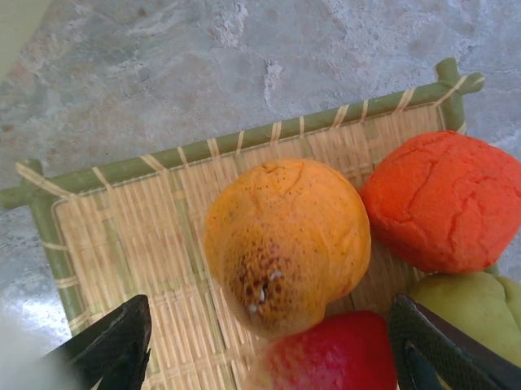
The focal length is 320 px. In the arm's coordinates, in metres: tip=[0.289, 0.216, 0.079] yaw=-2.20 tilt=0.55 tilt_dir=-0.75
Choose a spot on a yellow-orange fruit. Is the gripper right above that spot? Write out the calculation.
Yellow-orange fruit: at (285, 244)
Where the gripper would land: (270, 311)
Offset right in the picture ~ 0.002 m
Offset up in the picture ~ 0.020 m
Picture right, in the arm's axes = (cos(yaw), sin(yaw)) = (cos(-2.20), sin(-2.20)) = (-0.589, -0.808)
Picture up, in the arm's axes = (-sin(yaw), cos(yaw)) = (0.808, -0.589)
Move = offset right * picture right + offset up * picture up = 0.002 * (-0.589, -0.808) + 0.020 * (0.808, -0.589) = (0.015, -0.013) m
New position = tip + move = (0.289, 0.216) + (0.015, -0.013) = (0.304, 0.203) m
Distance to move = sqrt(0.015**2 + (-0.013)**2) = 0.01985 m
Lined up (within 0.02 m)? 0.01985 < 0.02, so yes
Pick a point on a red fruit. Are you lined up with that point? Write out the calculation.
Red fruit: at (326, 361)
Where the gripper would land: (270, 311)
Offset right in the picture ~ 0.024 m
Offset up in the picture ~ -0.027 m
Picture right, in the arm's axes = (cos(yaw), sin(yaw)) = (cos(-2.20), sin(-2.20)) = (-0.589, -0.808)
Picture up, in the arm's axes = (-sin(yaw), cos(yaw)) = (0.808, -0.589)
Move = offset right * picture right + offset up * picture up = 0.024 * (-0.589, -0.808) + (-0.027) * (0.808, -0.589) = (-0.036, -0.003) m
New position = tip + move = (0.289, 0.216) + (-0.036, -0.003) = (0.253, 0.213) m
Distance to move = sqrt((-0.036)**2 + (-0.003)**2) = 0.036 m
Lined up (within 0.02 m)? 0.036 >= 0.02, so no
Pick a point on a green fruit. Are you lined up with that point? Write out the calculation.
Green fruit: at (468, 313)
Where the gripper would land: (270, 311)
Offset right in the picture ~ 0.075 m
Offset up in the picture ~ -0.007 m
Picture right, in the arm's axes = (cos(yaw), sin(yaw)) = (cos(-2.20), sin(-2.20)) = (-0.589, -0.808)
Picture up, in the arm's axes = (-sin(yaw), cos(yaw)) = (0.808, -0.589)
Move = offset right * picture right + offset up * picture up = 0.075 * (-0.589, -0.808) + (-0.007) * (0.808, -0.589) = (-0.050, -0.056) m
New position = tip + move = (0.289, 0.216) + (-0.050, -0.056) = (0.239, 0.160) m
Distance to move = sqrt((-0.050)**2 + (-0.056)**2) = 0.075 m
Lined up (within 0.02 m)? 0.075 >= 0.02, so no
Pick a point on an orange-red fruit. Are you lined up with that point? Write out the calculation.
Orange-red fruit: at (444, 203)
Where the gripper would land: (270, 311)
Offset right in the picture ~ 0.062 m
Offset up in the picture ~ 0.033 m
Picture right, in the arm's axes = (cos(yaw), sin(yaw)) = (cos(-2.20), sin(-2.20)) = (-0.589, -0.808)
Picture up, in the arm's axes = (-sin(yaw), cos(yaw)) = (0.808, -0.589)
Move = offset right * picture right + offset up * picture up = 0.062 * (-0.589, -0.808) + 0.033 * (0.808, -0.589) = (-0.010, -0.070) m
New position = tip + move = (0.289, 0.216) + (-0.010, -0.070) = (0.279, 0.146) m
Distance to move = sqrt((-0.010)**2 + (-0.070)**2) = 0.071 m
Lined up (within 0.02 m)? 0.071 >= 0.02, so no
